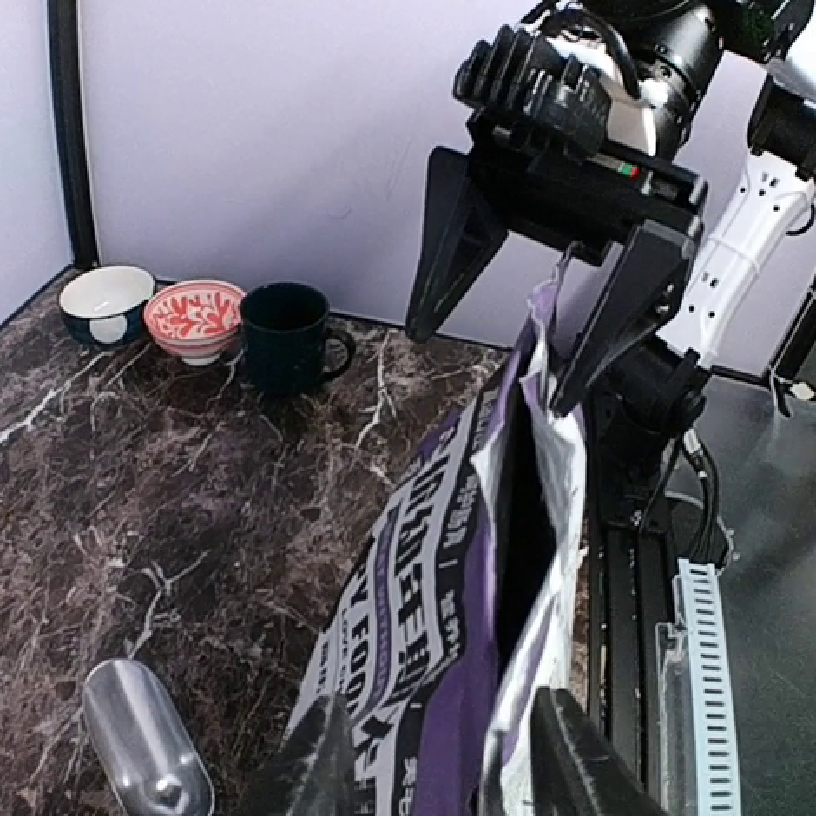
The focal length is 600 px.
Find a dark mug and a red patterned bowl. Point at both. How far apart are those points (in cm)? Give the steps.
Dark mug: at (283, 351), depth ~ 54.9 cm
Red patterned bowl: at (191, 320), depth ~ 63.0 cm
Difference in the image plane ~ 13.7 cm
Depth difference = 63.0 - 54.9 = 8.1 cm
Distance = sqrt(difference in the image plane**2 + depth difference**2) = sqrt(13.7**2 + 8.1**2) = 15.9 cm
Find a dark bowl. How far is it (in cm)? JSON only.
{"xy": [103, 302], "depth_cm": 56.6}
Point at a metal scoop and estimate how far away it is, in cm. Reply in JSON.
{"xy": [153, 764], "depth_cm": 28.2}
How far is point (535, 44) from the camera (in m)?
0.14
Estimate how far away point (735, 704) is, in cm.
39.4
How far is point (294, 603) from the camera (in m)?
0.43
